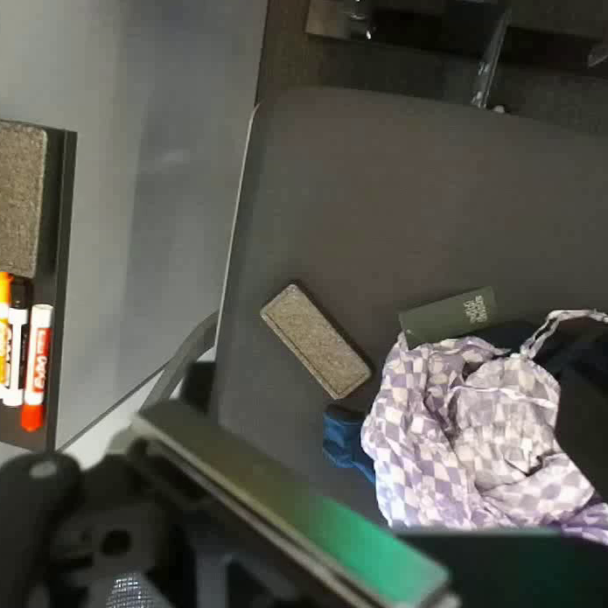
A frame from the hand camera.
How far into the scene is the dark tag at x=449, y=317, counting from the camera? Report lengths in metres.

It's 0.646 metres away.

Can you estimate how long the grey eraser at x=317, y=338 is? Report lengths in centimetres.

Roughly 13.0 centimetres.

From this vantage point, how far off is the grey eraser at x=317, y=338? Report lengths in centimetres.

About 66.7 centimetres from the camera.

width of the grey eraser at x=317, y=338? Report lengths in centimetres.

Roughly 5.3 centimetres.

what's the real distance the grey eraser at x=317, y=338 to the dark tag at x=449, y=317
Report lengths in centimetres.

approx 13.4 centimetres

